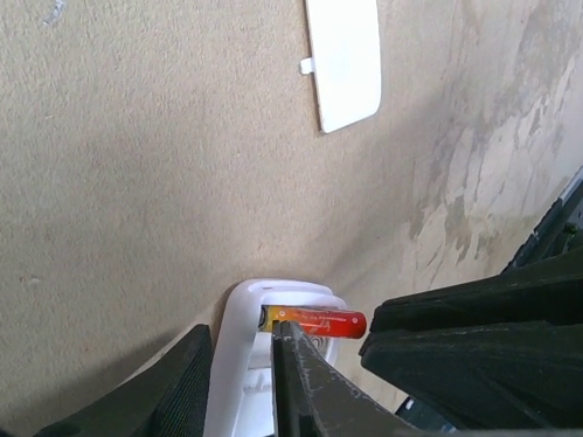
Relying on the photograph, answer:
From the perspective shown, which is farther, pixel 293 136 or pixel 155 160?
pixel 293 136

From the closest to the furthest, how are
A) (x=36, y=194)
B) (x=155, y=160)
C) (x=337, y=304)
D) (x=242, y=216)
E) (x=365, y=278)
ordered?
(x=36, y=194) → (x=155, y=160) → (x=242, y=216) → (x=337, y=304) → (x=365, y=278)

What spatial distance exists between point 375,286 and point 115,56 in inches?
6.25

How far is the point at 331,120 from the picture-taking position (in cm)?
18.3

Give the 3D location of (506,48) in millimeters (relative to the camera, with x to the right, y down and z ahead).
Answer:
(125, -98, 300)

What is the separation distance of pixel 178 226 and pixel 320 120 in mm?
69

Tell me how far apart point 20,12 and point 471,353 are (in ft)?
0.48

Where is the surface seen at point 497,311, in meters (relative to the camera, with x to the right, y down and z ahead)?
(0.068, 0.031, 0.167)

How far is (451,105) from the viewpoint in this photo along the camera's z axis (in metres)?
0.26

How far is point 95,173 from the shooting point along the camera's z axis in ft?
0.40

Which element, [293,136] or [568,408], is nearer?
[568,408]

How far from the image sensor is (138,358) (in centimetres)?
14.2

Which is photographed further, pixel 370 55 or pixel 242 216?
pixel 370 55

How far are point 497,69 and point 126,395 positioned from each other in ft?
0.92

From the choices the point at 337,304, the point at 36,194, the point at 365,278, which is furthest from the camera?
the point at 365,278

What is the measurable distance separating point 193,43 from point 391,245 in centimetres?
14.1

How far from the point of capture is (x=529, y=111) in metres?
0.35

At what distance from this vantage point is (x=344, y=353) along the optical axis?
0.23m

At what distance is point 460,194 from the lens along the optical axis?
0.29 m

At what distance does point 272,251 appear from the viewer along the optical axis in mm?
178

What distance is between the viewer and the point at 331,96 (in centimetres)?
18.1

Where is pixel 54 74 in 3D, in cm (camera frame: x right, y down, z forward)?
(-5.3, -3.2, 11.2)

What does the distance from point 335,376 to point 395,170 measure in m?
0.15
